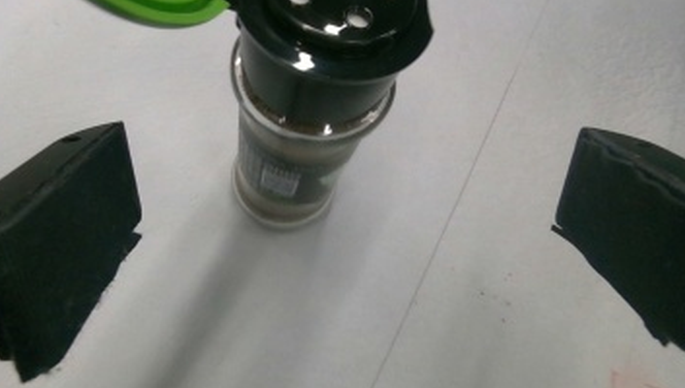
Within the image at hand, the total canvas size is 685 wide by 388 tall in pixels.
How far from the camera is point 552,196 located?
202mm

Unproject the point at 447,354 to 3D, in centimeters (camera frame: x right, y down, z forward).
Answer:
(3.9, 6.0, 16.3)

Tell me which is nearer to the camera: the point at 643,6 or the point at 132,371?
the point at 132,371

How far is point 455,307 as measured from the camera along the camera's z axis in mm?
171

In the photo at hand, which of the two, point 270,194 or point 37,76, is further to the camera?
point 37,76

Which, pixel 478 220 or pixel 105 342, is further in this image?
pixel 478 220

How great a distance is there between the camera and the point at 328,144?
0.108 metres

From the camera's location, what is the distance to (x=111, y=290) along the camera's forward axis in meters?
0.144

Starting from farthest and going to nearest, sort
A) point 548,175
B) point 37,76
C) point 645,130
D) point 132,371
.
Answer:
point 645,130 > point 548,175 > point 37,76 > point 132,371

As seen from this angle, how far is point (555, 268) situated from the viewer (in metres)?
0.188

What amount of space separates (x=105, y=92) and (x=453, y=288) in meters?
0.165

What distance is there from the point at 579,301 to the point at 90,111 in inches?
8.64

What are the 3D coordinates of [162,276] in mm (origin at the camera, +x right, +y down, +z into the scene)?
(-65, 30, 149)

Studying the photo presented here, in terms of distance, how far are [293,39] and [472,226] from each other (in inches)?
5.14

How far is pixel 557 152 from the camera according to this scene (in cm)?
21.3

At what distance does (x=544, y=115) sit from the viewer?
0.220 meters

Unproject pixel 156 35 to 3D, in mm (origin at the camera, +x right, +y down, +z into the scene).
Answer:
(-85, -72, 185)

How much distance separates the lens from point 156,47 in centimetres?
18.3

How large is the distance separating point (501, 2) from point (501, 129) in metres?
0.088

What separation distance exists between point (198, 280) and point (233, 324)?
2.1 cm

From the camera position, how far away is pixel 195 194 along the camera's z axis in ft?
0.535

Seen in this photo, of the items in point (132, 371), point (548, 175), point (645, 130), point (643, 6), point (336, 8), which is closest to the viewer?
point (336, 8)

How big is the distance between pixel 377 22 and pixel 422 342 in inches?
4.80
